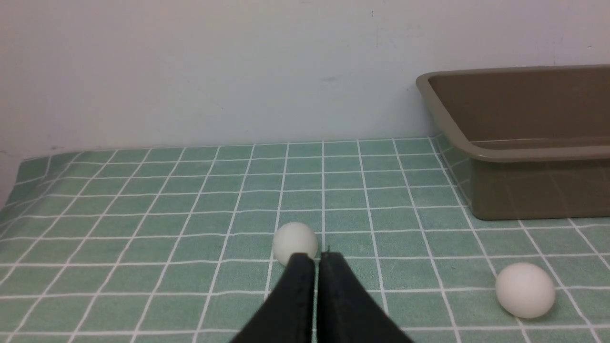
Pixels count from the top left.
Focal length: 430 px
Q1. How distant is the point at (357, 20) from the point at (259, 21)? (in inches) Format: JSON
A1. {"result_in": 4.5}

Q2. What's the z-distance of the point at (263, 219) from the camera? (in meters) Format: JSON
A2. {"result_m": 0.416}

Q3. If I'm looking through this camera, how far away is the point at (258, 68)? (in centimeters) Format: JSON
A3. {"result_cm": 51.8}

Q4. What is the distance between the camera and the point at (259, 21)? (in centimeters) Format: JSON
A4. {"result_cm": 49.1}

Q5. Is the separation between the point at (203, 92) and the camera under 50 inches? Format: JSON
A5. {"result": true}

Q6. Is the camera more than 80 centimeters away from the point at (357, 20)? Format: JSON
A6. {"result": false}

